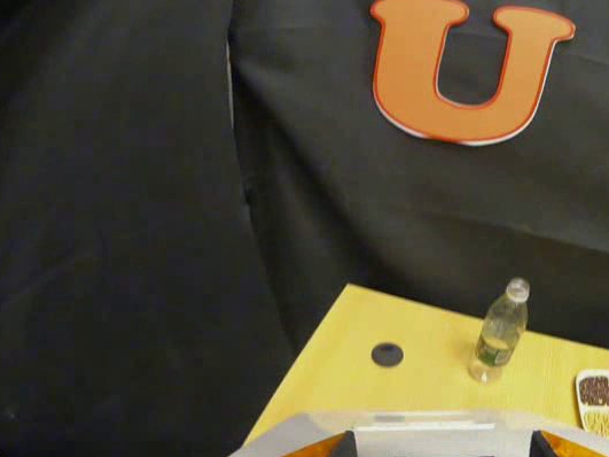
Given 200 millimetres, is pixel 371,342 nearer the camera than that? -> Nope
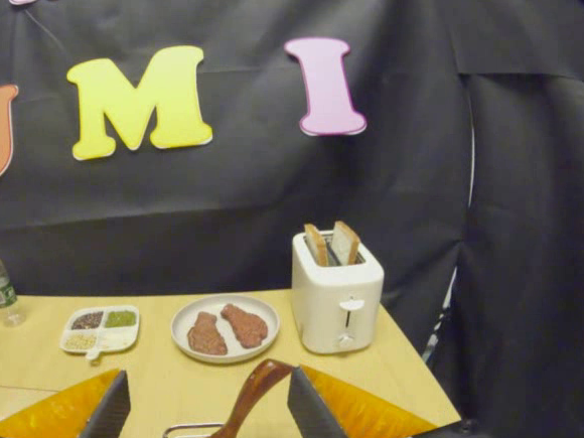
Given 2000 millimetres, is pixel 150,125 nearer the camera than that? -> Yep
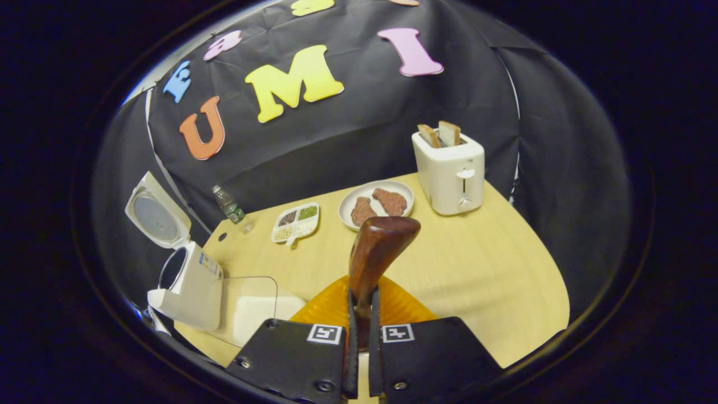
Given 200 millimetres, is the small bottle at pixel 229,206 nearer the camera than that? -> Nope
